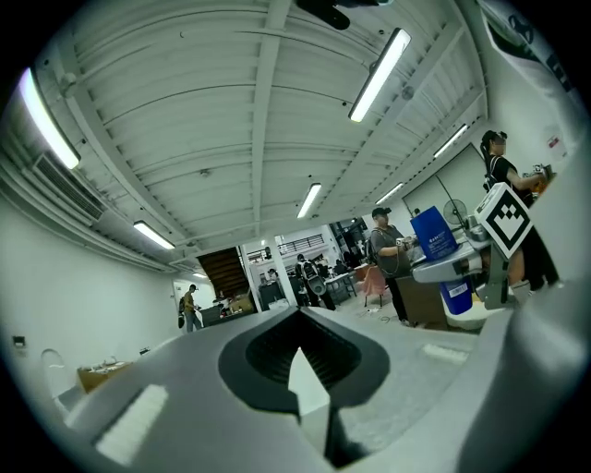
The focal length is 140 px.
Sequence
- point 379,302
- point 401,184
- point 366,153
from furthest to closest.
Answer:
point 401,184 → point 379,302 → point 366,153

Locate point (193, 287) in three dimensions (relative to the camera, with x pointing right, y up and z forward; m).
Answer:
(-2.956, -1.440, 3.301)

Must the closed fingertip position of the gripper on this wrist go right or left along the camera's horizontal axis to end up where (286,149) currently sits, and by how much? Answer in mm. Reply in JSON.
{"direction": "left", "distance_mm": 159}

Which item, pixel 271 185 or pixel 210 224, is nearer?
pixel 271 185

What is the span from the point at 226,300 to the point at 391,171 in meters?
6.01

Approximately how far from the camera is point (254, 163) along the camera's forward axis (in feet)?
5.47

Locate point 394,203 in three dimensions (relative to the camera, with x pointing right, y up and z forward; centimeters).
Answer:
(358.6, 123.9, 447.3)

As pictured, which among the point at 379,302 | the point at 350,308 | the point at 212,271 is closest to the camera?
the point at 379,302

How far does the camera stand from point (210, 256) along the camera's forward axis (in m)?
3.84

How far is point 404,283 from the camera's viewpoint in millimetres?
1268

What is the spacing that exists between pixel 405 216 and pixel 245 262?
559.0 centimetres

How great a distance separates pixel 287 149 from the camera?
1.77 meters

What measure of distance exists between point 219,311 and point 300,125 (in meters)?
4.10

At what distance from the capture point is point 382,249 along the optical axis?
1504 mm

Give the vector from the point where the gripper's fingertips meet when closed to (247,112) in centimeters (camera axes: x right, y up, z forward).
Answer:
(-53.0, 134.9, 99.9)

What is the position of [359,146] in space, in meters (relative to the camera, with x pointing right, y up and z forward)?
(1.096, 1.606, 2.091)

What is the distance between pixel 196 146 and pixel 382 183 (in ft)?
14.96

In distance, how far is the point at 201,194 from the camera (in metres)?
1.91

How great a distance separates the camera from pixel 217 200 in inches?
85.79

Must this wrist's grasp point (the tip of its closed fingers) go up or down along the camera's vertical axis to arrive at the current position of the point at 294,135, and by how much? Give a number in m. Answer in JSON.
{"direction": "up", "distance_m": 1.386}

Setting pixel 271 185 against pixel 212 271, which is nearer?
pixel 271 185

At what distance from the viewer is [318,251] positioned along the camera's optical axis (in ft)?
16.55

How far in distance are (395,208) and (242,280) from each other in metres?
6.11

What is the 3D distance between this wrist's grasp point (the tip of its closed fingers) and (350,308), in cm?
354.0

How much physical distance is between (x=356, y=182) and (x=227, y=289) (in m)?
5.17

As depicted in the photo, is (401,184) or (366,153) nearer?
(366,153)

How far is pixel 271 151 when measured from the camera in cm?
172.0
